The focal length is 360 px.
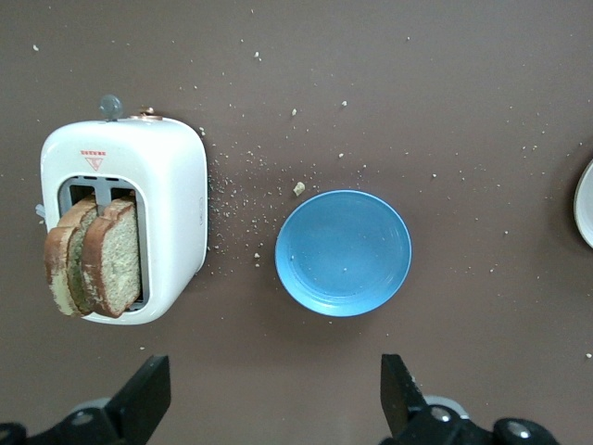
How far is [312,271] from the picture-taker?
547 millimetres

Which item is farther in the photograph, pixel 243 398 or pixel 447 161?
pixel 243 398

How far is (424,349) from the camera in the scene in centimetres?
59.3

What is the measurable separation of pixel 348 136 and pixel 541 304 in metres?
0.410

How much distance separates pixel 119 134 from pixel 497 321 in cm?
59.6

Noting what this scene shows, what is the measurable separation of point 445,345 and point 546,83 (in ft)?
1.352

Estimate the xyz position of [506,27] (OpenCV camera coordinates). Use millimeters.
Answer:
(262, -252, 450)

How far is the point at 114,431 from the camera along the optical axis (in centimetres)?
9.9

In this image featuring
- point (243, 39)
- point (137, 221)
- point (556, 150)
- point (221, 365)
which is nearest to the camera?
point (137, 221)

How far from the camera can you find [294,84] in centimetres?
47.2

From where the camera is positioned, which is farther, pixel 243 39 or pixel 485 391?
pixel 485 391

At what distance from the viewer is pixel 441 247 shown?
53.9 centimetres

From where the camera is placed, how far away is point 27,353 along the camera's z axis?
599 millimetres

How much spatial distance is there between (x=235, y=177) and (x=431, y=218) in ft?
0.951

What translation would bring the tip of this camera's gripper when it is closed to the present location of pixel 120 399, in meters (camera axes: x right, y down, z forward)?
(-0.047, -0.006, -0.049)

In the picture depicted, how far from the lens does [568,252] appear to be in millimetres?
541

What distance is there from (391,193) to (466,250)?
5.88 inches

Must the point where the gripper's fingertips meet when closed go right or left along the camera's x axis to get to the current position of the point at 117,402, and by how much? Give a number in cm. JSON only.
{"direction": "left", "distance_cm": 4.8}

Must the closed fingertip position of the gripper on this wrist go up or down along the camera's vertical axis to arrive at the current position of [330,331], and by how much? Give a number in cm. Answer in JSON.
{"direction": "down", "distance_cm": 10.9}

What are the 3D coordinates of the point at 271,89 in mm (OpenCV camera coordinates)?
(-38, -181, 474)

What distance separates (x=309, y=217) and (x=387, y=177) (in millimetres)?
124

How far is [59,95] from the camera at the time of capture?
47.6cm

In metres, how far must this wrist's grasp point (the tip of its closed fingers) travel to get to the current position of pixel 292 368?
0.476

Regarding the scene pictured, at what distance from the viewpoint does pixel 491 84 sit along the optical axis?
470 mm

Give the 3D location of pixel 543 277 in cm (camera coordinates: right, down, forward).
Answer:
(37.9, 8.0, 55.3)

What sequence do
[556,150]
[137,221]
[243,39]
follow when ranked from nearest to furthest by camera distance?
[137,221] → [243,39] → [556,150]

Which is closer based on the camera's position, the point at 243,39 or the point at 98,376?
the point at 243,39
